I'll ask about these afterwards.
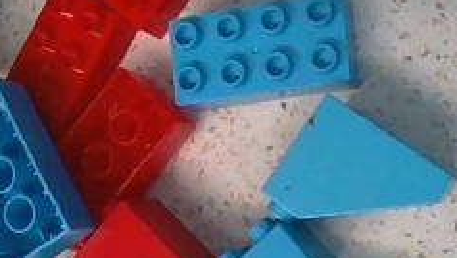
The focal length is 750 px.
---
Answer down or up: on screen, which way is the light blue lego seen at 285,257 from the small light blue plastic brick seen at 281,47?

down

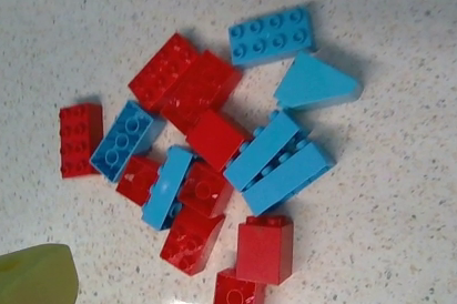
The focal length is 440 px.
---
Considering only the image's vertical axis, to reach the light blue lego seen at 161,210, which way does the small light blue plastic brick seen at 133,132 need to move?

down

